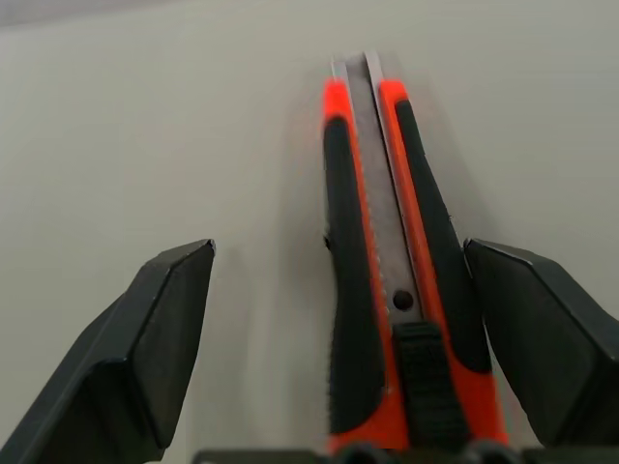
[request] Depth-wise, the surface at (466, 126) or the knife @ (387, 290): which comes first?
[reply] the knife @ (387, 290)
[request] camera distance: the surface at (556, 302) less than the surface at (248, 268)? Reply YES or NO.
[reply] YES
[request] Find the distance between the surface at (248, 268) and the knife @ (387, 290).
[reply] about 40 mm
